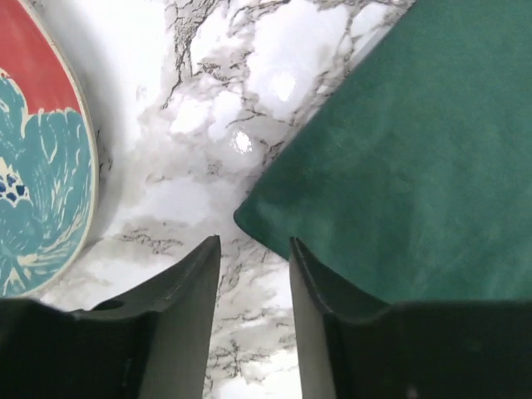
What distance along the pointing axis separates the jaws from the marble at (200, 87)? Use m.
0.072 m
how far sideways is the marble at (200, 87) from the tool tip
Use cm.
left 2.8 cm
